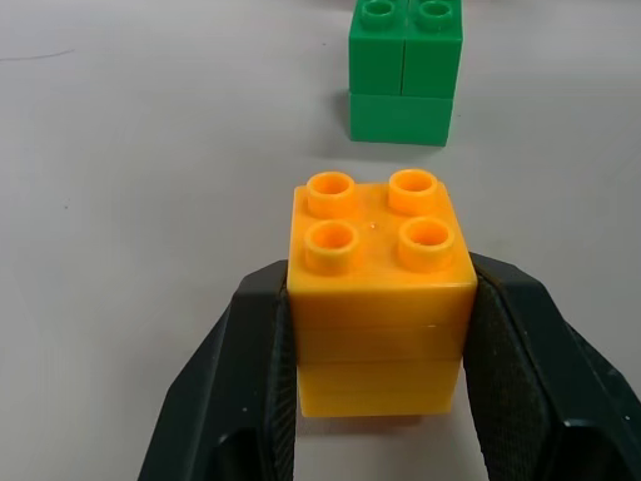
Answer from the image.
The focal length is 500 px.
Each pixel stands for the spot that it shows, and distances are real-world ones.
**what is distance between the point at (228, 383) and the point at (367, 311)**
around 2.7 centimetres

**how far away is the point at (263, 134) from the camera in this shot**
around 17.1 centimetres

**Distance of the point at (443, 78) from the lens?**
around 14.9 centimetres

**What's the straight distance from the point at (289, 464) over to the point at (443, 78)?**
around 12.1 centimetres

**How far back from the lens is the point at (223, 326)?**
around 7.2 centimetres

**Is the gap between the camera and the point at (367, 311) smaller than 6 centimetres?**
nope

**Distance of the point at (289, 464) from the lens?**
around 7.0 centimetres

